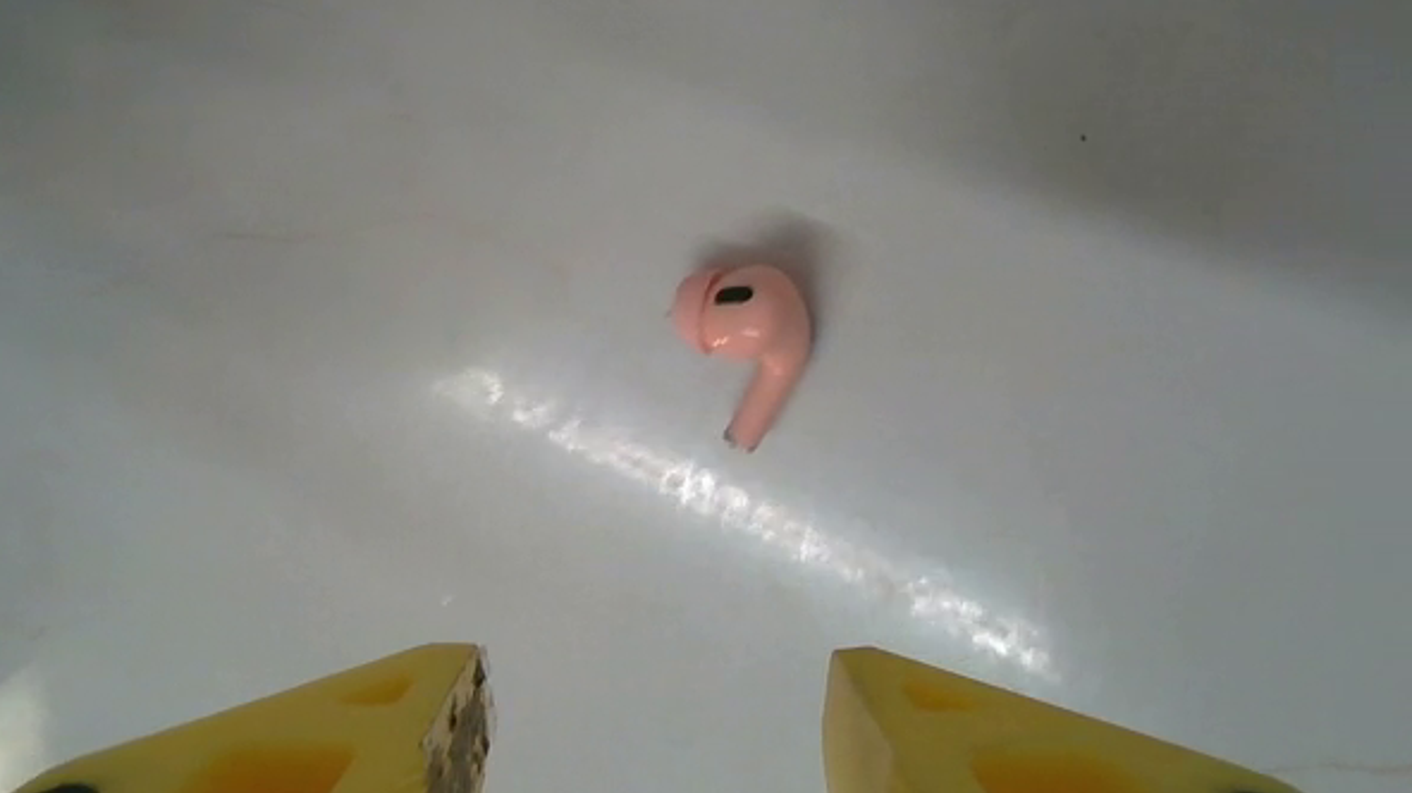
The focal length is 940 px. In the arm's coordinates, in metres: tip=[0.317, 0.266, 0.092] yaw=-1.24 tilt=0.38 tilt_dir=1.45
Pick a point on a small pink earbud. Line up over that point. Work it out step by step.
Small pink earbud: pixel (746, 311)
Where the gripper would land: (801, 432)
Offset right in the image ≈ -0.007 m
Offset up in the image ≈ 0.023 m
Image right, in the arm's axes = (cos(yaw), sin(yaw)) = (cos(-1.24), sin(-1.24)) = (0.325, -0.946)
Image up, in the arm's axes = (-sin(yaw), cos(yaw)) = (0.946, 0.325)
Move = offset right · image right + offset up · image up = -0.007 · (0.325, -0.946) + 0.023 · (0.946, 0.325) = (0.019, 0.014) m
New position = tip + move = (0.317, 0.266) + (0.019, 0.014) = (0.336, 0.280) m
Distance to move = √(0.019² + 0.014²) = 0.024 m
Already lined up (within 0.02 m)? 0.024 ≥ 0.02, so no
